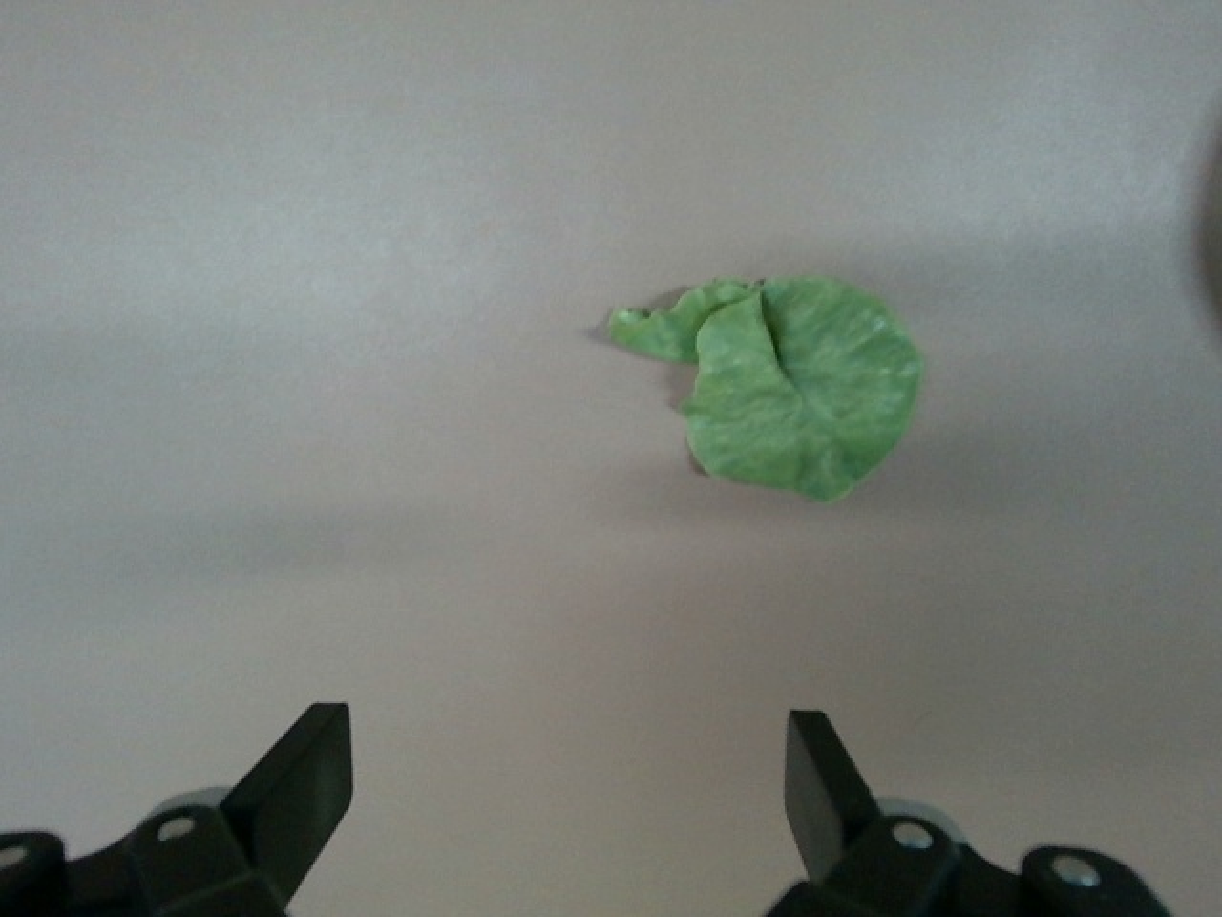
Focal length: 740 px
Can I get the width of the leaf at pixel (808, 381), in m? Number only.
0.106
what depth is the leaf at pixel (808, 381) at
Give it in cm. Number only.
34.8
